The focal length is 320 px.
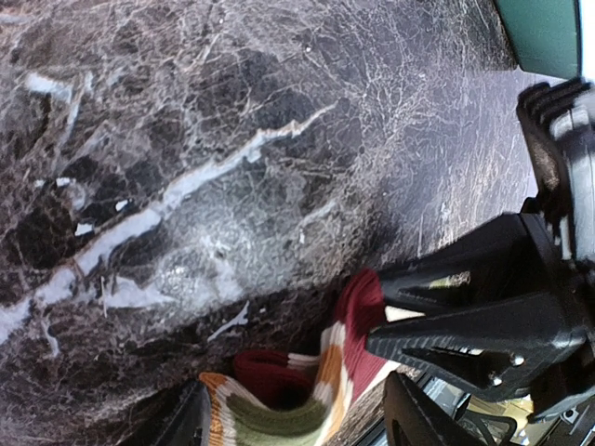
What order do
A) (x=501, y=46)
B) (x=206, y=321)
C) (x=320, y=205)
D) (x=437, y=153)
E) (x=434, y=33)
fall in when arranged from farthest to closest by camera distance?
1. (x=501, y=46)
2. (x=437, y=153)
3. (x=434, y=33)
4. (x=320, y=205)
5. (x=206, y=321)

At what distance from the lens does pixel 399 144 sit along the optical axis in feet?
0.453

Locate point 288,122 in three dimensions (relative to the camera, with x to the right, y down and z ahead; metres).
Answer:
(0.000, -0.031, 0.095)

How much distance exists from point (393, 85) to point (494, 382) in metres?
0.141

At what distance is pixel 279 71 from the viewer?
0.087 meters

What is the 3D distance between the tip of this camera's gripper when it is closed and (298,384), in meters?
0.012

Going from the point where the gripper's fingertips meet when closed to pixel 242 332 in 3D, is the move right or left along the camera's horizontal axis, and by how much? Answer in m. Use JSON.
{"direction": "left", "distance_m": 0.018}

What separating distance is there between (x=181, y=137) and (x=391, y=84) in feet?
0.312

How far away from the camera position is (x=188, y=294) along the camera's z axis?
0.284ft

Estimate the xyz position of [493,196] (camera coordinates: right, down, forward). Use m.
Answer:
(0.213, -0.029, 0.288)

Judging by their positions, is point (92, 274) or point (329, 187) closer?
point (92, 274)

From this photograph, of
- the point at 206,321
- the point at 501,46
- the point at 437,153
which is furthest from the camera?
the point at 501,46

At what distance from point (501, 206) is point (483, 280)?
0.865ft

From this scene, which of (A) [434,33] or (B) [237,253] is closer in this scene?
(B) [237,253]

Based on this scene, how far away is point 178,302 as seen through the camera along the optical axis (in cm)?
8.5

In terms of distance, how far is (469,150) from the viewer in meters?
0.205

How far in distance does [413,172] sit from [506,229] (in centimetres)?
5.6

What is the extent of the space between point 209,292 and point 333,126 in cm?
6.9

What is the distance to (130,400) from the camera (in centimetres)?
8.0

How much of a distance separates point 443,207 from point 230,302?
158mm

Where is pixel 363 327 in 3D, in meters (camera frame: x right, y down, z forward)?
(0.030, 0.042, 0.124)

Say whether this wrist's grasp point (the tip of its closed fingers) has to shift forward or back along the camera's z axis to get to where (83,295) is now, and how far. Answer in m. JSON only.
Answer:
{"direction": "back", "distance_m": 0.024}

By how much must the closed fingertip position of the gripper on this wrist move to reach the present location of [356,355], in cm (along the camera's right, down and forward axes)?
(2.5, 0.1, 3.0)

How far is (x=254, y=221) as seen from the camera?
0.096 metres

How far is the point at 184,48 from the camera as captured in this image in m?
0.067

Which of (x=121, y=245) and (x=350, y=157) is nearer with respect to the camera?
(x=121, y=245)

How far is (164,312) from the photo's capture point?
83 millimetres
